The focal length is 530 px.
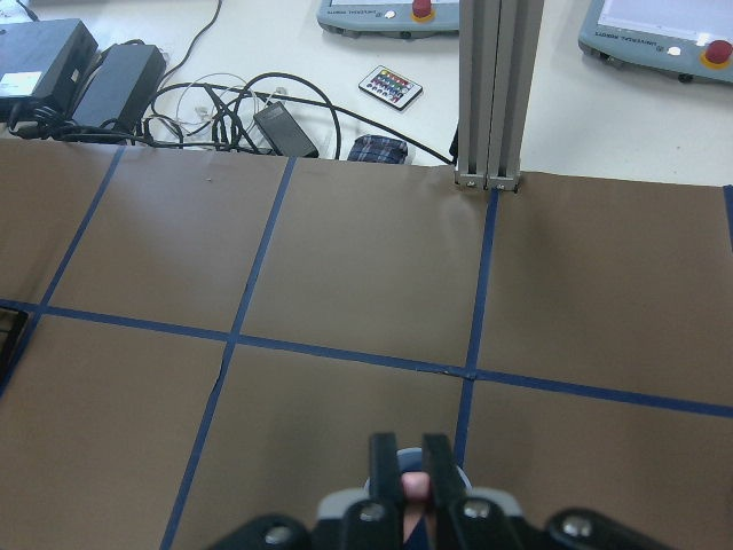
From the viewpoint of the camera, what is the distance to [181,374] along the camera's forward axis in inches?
21.30

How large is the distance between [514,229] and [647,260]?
0.434 feet

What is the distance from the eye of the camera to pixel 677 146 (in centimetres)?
67.1

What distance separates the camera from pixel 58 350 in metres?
0.575

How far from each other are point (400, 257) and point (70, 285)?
383 millimetres

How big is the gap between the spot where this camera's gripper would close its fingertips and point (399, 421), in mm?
338

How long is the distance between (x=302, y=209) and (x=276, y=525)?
0.528 m

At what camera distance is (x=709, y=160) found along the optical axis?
65.4cm

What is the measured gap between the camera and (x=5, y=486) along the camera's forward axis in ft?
1.684

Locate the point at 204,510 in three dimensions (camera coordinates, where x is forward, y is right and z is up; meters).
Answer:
(0.477, -0.152, -0.216)

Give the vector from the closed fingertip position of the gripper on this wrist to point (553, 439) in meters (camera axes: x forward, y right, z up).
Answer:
(0.303, 0.147, -0.087)

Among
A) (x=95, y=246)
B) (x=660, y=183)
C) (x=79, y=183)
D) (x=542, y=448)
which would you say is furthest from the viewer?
(x=79, y=183)

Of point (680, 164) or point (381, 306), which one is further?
point (680, 164)

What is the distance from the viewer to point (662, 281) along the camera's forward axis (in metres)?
0.513

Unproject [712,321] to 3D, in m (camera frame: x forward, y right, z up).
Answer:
(0.489, 0.315, -0.046)

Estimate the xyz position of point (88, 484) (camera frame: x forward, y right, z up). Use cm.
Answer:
(50.3, -27.1, -20.3)

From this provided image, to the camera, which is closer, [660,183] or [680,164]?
[660,183]

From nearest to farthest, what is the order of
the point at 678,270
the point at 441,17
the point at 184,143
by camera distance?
the point at 678,270 → the point at 184,143 → the point at 441,17

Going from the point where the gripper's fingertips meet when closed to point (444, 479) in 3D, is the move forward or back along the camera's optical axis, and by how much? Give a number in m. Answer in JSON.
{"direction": "back", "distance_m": 0.030}

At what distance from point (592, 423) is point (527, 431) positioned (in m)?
0.057

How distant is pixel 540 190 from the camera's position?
57.9cm

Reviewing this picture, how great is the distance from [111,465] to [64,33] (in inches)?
29.21

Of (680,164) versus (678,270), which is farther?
(680,164)

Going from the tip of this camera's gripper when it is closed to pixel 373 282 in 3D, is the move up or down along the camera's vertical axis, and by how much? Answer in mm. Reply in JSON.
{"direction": "up", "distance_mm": 49}

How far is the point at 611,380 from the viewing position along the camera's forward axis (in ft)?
1.570

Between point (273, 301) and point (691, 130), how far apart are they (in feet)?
1.874

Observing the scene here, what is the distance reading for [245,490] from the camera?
0.480 m
